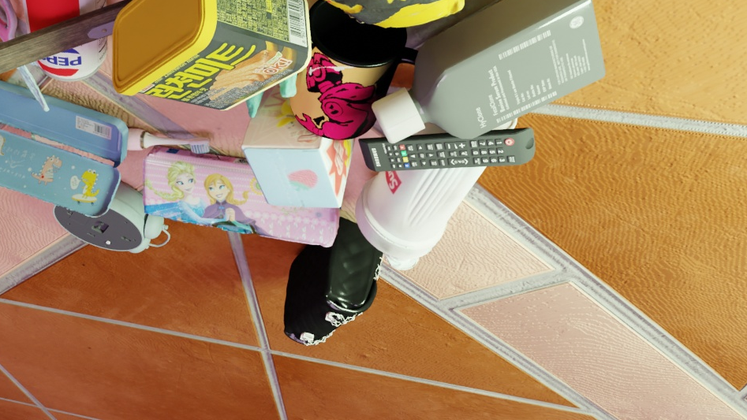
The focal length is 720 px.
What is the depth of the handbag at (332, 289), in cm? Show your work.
Edges: (284, 331), (382, 253)
True size parallel to the image plane ≈ 15.4 cm
Size in pixels = √((382 - 284)² + (331 - 253)²) = 125 px
Distance from the camera = focal length · true size / size in pixels = 720 · 15.4 / 125 = 88.7 cm
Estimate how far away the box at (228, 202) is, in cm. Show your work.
Edges: (143, 179), (339, 212)
True size parallel to the image plane ≈ 23.1 cm
Size in pixels = √((339 - 143)² + (212 - 179)²) = 199 px
Distance from the camera = focal length · true size / size in pixels = 720 · 23.1 / 199 = 83.6 cm
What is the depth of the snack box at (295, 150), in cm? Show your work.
Edges: (277, 88), (277, 206)
True size parallel to the image plane ≈ 11.3 cm
Size in pixels = 206 - 88 = 118 px
Distance from the camera = focal length · true size / size in pixels = 720 · 11.3 / 118 = 68.9 cm
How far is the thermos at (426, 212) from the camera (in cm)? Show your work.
Edges: (357, 222), (484, 168)
True size parallel to the image plane ≈ 13.5 cm
Size in pixels = √((484 - 357)² + (222 - 168)²) = 138 px
Distance from the camera = focal length · true size / size in pixels = 720 · 13.5 / 138 = 70.4 cm
